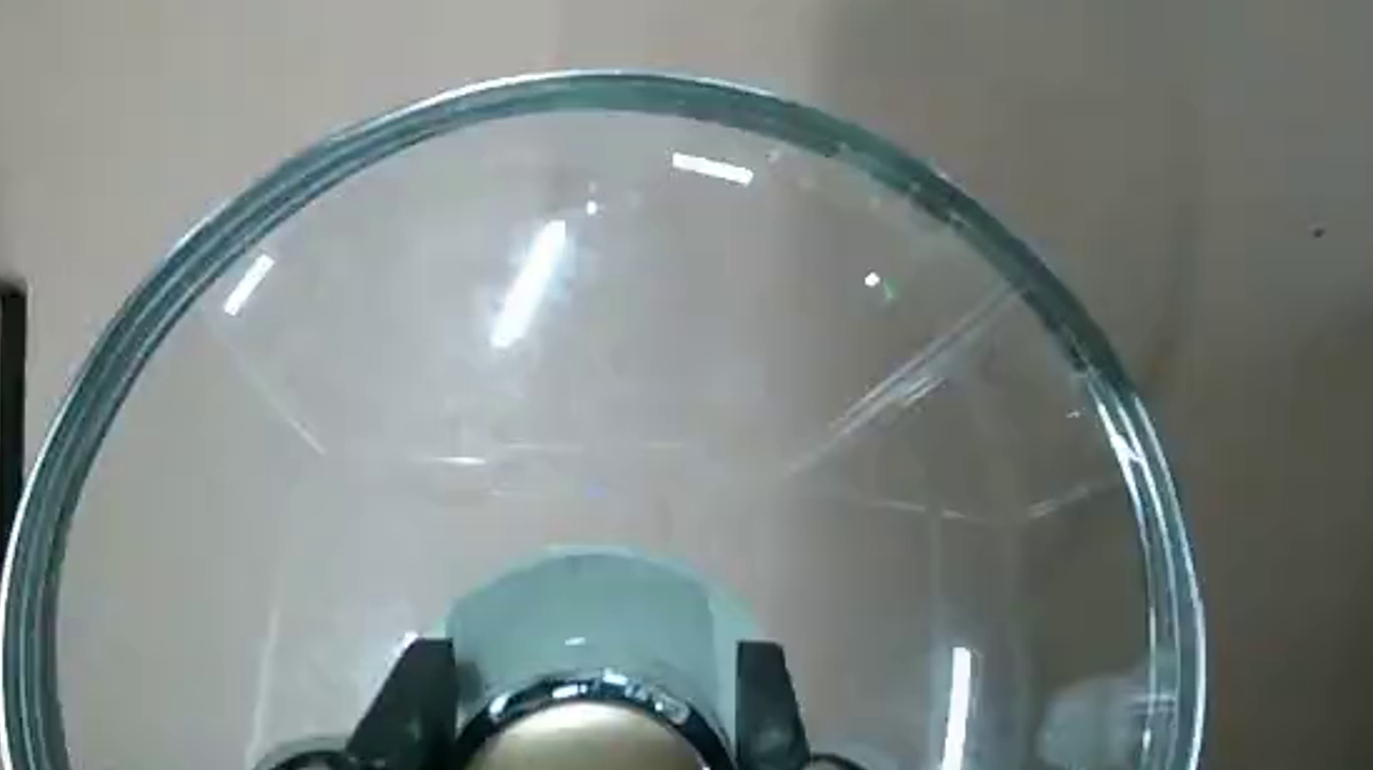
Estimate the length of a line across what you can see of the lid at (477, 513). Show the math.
Actual size ≈ 22.5 cm
Edge pixels: (16, 529), (1171, 491)
Size in the image = sqrt((1171 - 16)^2 + (529 - 491)^2) = 1156 px
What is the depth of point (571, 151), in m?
0.22
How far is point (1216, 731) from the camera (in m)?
0.41
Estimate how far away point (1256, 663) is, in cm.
40.7
